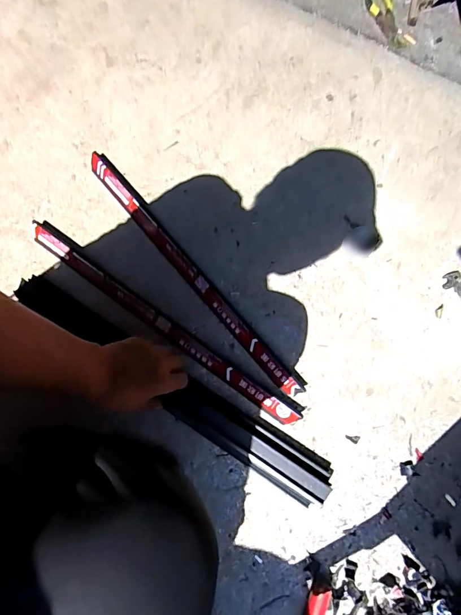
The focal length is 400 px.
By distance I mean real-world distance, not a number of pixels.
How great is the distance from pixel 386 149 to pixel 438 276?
0.878 ft

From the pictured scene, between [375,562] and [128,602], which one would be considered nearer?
[128,602]

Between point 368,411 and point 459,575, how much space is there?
243mm

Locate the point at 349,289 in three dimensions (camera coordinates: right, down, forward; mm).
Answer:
(205, -31, 681)

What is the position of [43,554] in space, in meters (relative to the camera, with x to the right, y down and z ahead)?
(-0.075, 0.099, 0.159)

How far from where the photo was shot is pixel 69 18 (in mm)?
879

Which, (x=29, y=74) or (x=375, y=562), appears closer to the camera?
(x=375, y=562)

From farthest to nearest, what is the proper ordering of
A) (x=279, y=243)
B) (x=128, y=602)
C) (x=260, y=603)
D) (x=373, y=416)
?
(x=279, y=243)
(x=373, y=416)
(x=260, y=603)
(x=128, y=602)

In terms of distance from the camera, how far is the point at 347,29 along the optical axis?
35.23 inches

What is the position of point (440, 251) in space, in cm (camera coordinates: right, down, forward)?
(36.9, -9.8, 69.9)

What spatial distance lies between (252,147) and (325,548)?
685 mm

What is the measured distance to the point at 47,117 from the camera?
0.816 meters

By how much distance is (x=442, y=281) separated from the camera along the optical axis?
68.0 centimetres

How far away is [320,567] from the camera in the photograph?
553mm

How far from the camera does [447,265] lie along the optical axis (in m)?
0.691

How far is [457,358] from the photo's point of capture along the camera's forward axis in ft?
2.105

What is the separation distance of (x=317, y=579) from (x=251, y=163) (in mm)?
681

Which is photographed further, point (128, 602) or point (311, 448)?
point (311, 448)

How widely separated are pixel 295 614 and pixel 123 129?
2.806 feet

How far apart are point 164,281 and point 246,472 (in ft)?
1.096

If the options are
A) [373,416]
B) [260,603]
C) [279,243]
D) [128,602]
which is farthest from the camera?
[279,243]

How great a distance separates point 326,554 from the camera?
559 millimetres

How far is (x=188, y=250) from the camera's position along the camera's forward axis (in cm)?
69.6
